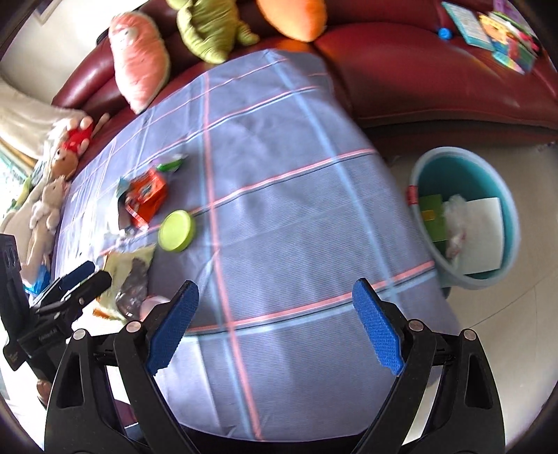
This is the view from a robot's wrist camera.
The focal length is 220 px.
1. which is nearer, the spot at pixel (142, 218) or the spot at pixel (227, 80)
the spot at pixel (142, 218)
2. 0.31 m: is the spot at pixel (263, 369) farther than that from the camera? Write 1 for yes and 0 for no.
0
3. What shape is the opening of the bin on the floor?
The opening of the bin is round.
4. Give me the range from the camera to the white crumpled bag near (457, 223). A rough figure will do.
0.26 m
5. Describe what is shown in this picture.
Black robot grippers reach in over a cloth-covered table with a few small items on it, next to a dark red sofa with plush toys and a bin on the floor.
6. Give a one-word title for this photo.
Tabletop
